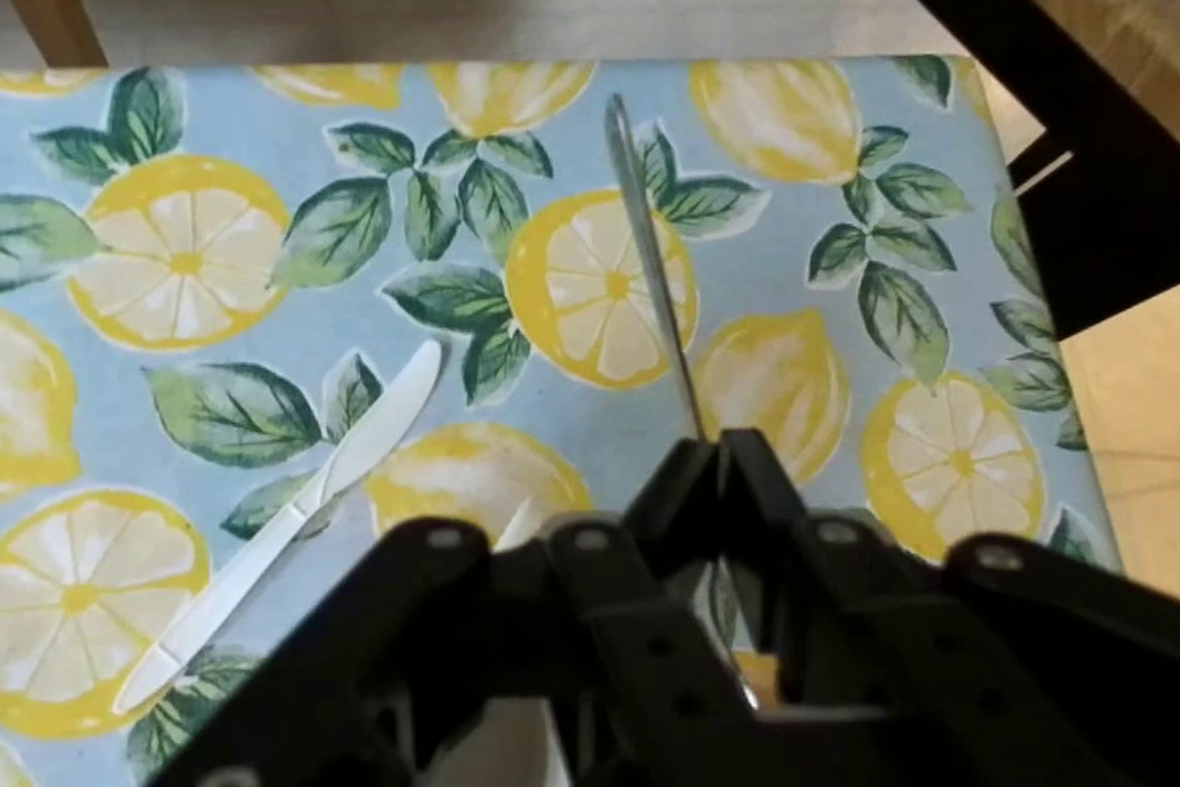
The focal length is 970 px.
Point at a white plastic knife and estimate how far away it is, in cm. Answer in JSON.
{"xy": [378, 432], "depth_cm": 33.9}
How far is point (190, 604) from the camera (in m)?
0.312
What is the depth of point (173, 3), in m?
1.245
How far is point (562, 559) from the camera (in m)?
0.120
